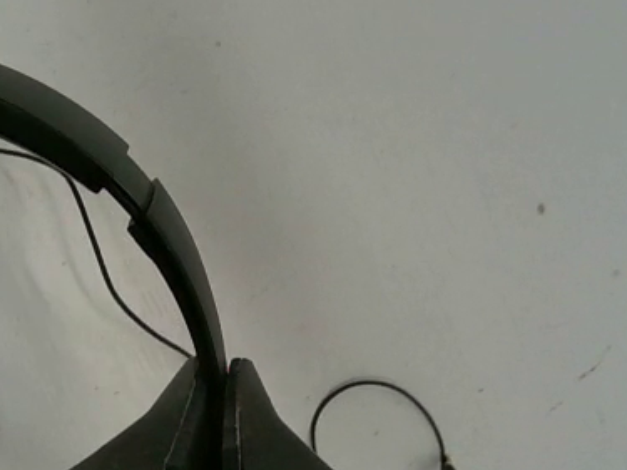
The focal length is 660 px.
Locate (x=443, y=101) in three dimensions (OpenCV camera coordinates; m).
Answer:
(0.078, -0.080, 0.419)

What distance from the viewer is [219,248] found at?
0.35 metres

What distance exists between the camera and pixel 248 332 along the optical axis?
1.161 feet

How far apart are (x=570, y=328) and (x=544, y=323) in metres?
0.02

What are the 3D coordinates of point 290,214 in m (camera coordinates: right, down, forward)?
(-0.014, -0.011, 0.371)

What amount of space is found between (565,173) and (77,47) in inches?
12.29

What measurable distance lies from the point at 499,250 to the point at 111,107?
0.814ft

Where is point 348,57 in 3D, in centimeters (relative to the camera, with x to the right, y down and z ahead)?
(1.9, -10.2, 39.6)

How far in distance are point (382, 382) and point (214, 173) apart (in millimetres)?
154

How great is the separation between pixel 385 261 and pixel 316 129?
0.283ft

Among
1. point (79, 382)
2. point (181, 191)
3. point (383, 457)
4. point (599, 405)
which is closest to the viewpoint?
point (79, 382)

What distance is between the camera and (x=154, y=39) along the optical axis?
0.35 m

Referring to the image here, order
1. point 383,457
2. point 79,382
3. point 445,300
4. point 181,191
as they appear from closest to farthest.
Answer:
point 79,382
point 181,191
point 383,457
point 445,300

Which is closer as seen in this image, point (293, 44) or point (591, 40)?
point (293, 44)

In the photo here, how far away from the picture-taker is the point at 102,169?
0.11 meters

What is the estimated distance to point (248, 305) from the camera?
356mm

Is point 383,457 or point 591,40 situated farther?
point 591,40

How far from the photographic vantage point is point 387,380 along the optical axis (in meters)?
0.38

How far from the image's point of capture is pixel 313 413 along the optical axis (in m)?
0.36

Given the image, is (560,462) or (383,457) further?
(560,462)

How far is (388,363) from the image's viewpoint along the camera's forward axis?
0.39 metres

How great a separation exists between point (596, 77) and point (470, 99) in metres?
0.10

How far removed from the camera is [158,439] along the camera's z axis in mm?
91
